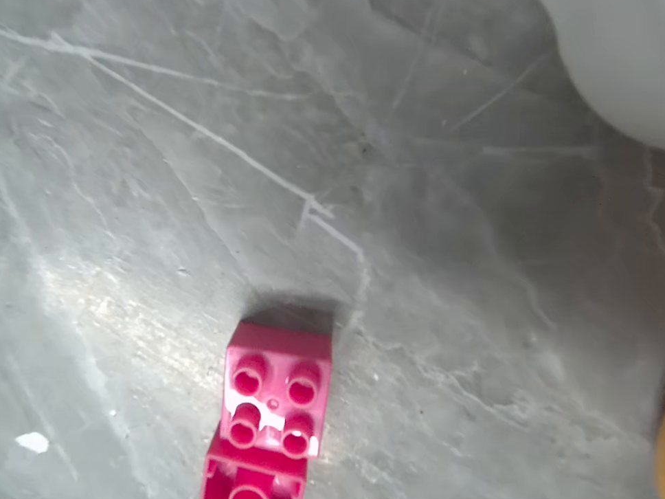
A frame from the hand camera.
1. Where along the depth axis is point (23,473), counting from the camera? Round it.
About 16 centimeters.
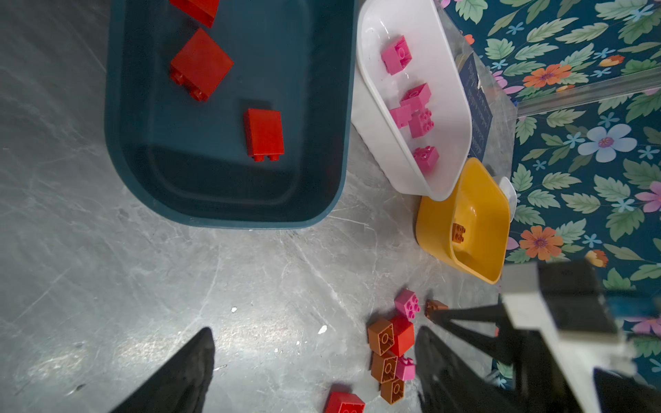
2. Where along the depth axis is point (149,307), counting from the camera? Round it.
About 18 centimeters.
